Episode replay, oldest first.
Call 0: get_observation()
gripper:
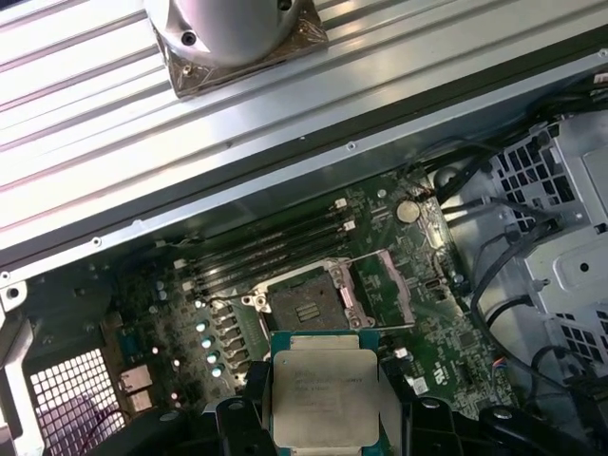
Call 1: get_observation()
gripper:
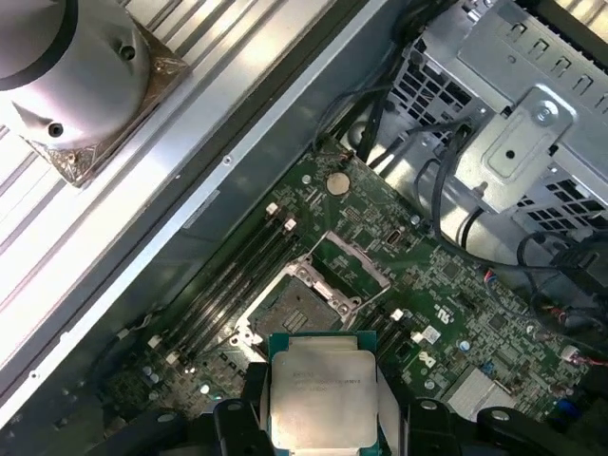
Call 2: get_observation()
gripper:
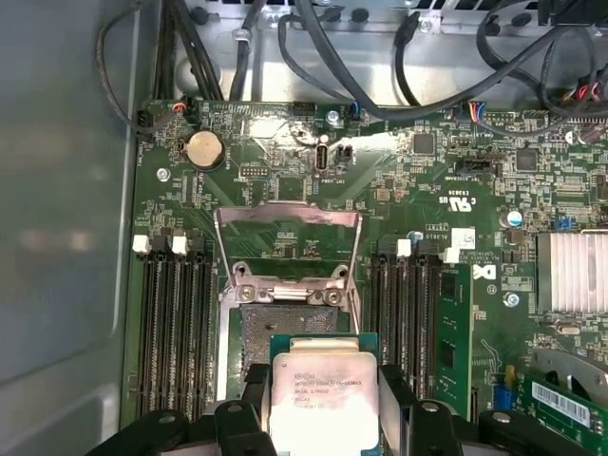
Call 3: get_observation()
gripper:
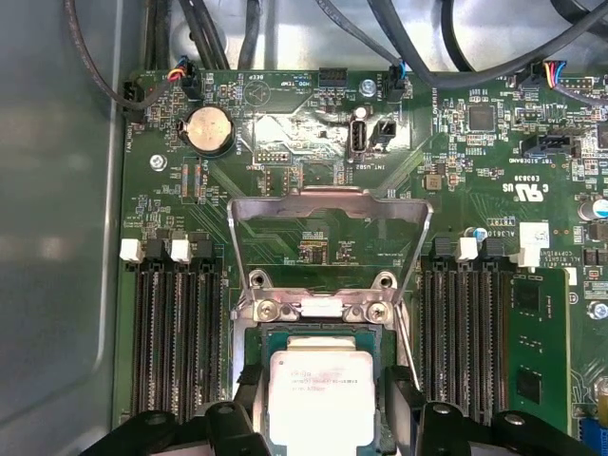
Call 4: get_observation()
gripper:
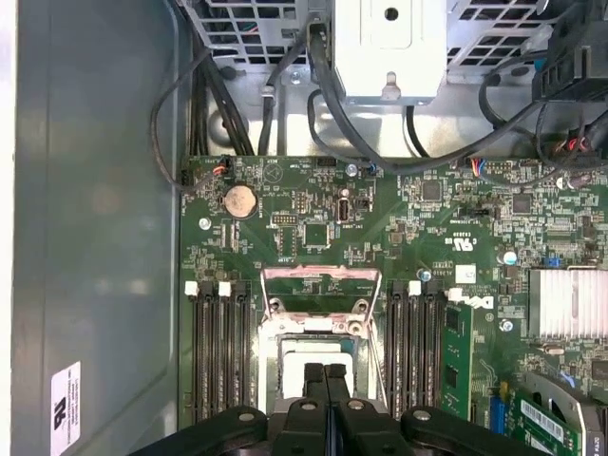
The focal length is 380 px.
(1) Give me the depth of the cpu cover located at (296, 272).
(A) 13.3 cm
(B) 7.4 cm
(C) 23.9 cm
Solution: (C)
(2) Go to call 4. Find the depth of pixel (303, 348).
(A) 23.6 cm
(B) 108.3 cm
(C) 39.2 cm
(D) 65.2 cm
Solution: (A)
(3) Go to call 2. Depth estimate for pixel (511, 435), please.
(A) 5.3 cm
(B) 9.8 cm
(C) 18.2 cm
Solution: (B)
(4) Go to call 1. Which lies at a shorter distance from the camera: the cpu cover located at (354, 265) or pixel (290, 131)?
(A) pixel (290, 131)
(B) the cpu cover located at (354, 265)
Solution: (A)
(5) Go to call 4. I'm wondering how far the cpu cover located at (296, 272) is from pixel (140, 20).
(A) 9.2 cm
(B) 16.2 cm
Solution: (B)
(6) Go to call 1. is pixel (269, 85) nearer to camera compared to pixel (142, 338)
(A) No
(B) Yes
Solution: (B)
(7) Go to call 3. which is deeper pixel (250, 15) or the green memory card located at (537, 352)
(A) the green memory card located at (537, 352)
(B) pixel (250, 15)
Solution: (B)
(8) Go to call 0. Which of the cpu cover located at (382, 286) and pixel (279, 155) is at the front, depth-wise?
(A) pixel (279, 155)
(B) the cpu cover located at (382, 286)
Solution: (A)
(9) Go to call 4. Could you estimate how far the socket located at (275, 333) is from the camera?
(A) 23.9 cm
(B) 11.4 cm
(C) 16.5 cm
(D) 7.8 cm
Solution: (A)
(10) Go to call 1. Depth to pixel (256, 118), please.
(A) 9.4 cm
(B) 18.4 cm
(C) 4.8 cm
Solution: (B)
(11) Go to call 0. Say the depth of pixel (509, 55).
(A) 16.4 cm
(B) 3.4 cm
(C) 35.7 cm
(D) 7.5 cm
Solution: (C)
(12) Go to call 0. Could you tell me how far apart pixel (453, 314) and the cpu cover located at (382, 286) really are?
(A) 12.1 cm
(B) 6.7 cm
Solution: (B)
